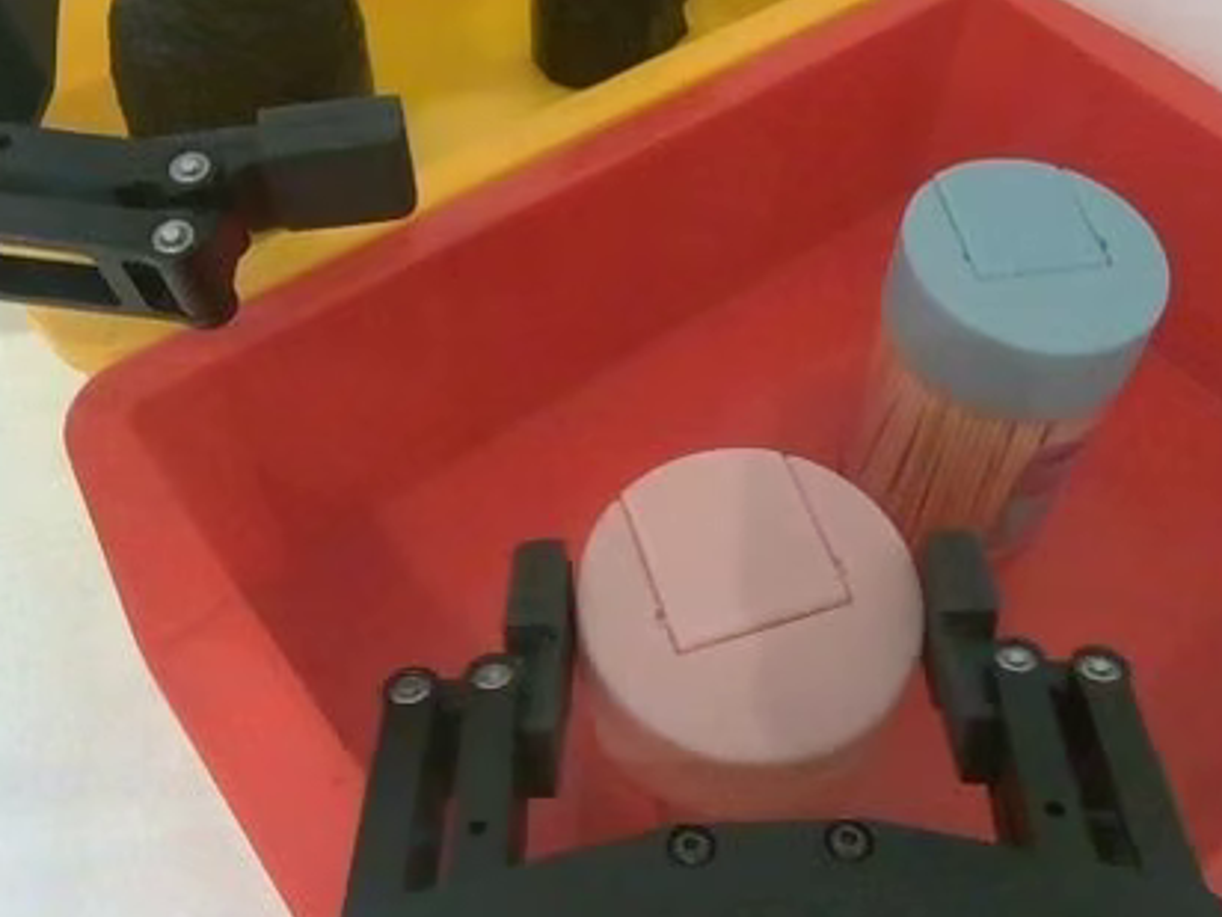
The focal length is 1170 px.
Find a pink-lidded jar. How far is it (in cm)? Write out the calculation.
Pixel: (737, 695)
Endpoints: (579, 612), (920, 612)
Size in pixels = 920 - 579 = 341 px
Physical size ≈ 4.3 cm
Depth = focal length * physical size / size in pixels = 1170 * 4.3 / 341 = 14.8 cm
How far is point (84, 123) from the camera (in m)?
0.33
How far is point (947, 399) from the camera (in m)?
0.21
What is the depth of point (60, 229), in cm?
13.5
